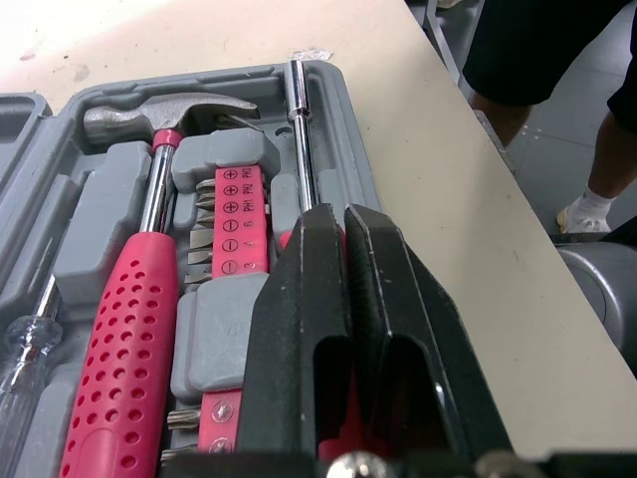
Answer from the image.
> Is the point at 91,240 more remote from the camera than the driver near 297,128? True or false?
false
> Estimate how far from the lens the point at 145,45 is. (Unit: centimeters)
25.2 cm
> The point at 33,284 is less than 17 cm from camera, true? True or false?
true
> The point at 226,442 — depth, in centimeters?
7.7 cm
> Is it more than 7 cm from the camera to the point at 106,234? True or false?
true
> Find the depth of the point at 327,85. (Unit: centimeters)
16.3 cm
